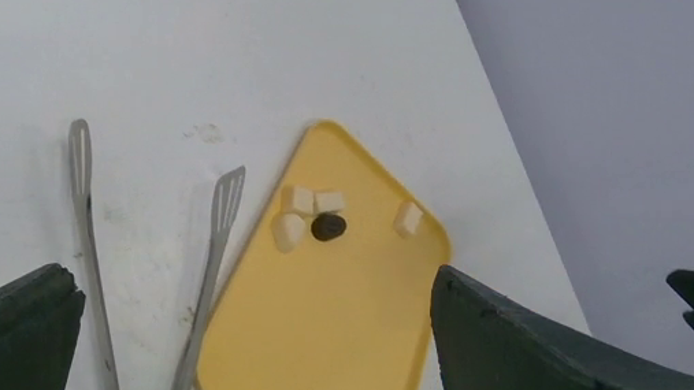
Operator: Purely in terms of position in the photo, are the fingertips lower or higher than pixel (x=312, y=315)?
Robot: higher
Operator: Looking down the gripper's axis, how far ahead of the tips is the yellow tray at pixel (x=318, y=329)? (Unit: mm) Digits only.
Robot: 166
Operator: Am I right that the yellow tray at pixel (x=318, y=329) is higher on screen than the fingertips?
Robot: no
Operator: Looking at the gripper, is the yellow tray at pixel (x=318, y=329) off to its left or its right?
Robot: right
